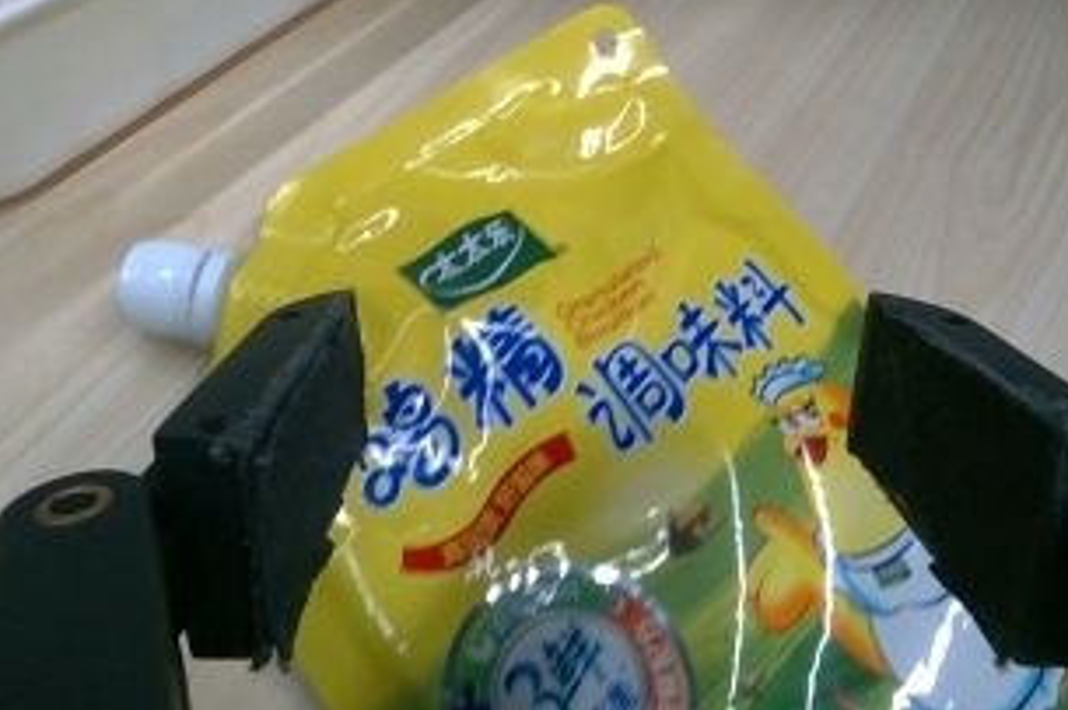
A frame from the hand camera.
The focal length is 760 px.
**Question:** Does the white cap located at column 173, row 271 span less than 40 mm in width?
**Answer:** yes

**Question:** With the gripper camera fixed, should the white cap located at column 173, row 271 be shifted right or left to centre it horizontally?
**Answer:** right

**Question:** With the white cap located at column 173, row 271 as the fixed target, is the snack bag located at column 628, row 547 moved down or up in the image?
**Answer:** up

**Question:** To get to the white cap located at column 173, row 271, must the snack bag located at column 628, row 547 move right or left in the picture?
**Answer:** left

